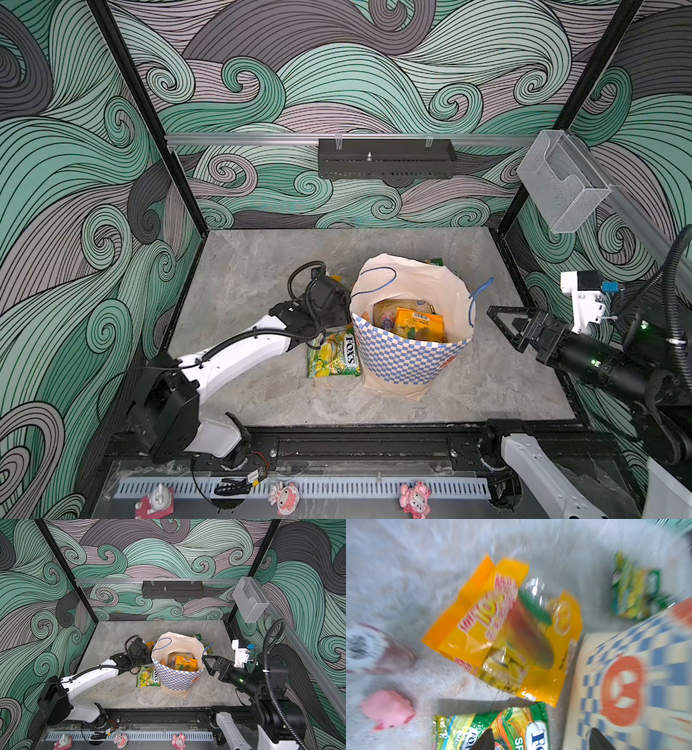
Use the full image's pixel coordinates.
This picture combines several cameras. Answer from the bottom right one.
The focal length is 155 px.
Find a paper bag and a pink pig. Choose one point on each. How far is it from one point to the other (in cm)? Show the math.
Paper bag: at (681, 671), depth ≈ 8.1 cm
Pink pig: at (388, 709), depth ≈ 15.8 cm
Difference in the image plane ≈ 23.6 cm
Depth difference = 15.8 - 8.1 = 7.7 cm
Straight-line distance = sqrt(difference in the image plane^2 + depth difference^2) = sqrt(23.6^2 + 7.7^2) = 24.8 cm
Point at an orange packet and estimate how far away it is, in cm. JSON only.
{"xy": [505, 638], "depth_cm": 16.8}
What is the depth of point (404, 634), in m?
0.197
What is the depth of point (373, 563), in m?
0.200
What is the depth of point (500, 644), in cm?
16.7
